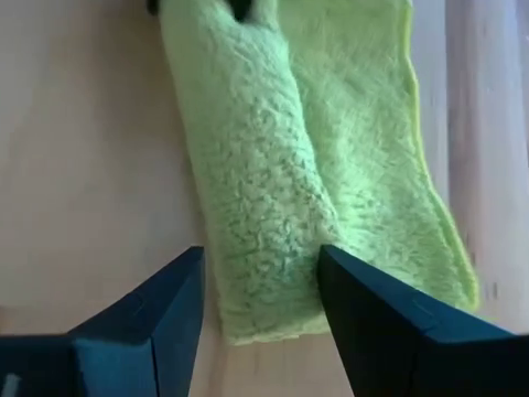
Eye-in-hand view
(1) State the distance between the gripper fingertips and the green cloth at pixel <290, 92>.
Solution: 5.9 centimeters.
